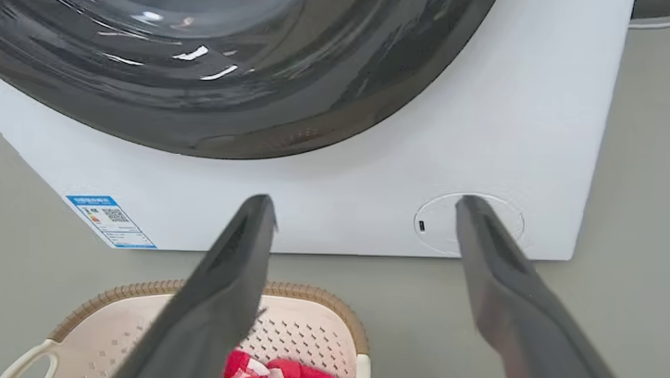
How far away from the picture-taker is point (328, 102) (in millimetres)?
352

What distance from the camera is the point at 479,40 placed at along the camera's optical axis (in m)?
0.33

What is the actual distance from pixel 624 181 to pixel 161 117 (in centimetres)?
54.1

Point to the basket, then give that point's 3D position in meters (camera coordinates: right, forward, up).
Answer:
[99,345], at (-0.230, 0.459, -0.152)

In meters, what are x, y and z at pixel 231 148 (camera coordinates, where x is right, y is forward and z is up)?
(-0.092, 0.409, 0.036)

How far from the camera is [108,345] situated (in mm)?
464

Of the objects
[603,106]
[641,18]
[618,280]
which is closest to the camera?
[603,106]

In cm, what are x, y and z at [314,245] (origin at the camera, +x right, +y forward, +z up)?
(-2.6, 57.8, -7.2)

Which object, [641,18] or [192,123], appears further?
[641,18]

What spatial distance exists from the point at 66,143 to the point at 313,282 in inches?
12.61

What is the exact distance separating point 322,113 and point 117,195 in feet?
1.10

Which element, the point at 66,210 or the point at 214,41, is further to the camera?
the point at 66,210

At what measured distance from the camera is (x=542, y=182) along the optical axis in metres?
0.42

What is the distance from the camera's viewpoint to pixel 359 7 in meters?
0.29

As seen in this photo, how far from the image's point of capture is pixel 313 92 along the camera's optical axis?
349mm

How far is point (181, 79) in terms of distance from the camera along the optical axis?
375mm

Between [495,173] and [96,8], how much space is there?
376 millimetres

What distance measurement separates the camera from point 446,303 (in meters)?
0.51
